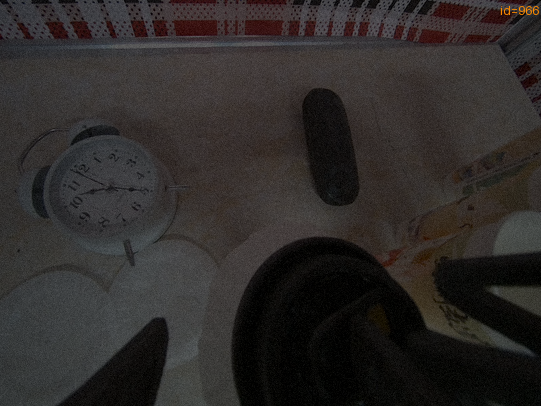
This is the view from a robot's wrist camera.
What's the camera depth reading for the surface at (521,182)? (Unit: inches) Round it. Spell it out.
eight inches
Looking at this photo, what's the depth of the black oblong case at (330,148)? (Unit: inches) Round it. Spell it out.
twelve inches
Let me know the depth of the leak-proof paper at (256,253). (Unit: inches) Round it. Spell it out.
four inches
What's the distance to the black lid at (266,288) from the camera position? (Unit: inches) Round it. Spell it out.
four inches
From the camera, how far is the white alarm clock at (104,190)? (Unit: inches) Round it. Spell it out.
nine inches
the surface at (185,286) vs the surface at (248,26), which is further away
the surface at (248,26)
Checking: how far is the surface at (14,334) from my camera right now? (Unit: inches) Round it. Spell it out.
eight inches
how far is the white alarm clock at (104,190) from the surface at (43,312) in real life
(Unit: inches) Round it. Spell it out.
five inches
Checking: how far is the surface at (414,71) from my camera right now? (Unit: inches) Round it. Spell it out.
seventeen inches
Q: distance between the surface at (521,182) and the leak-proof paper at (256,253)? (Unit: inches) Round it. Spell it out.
nine inches
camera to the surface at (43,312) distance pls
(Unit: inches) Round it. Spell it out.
eight inches
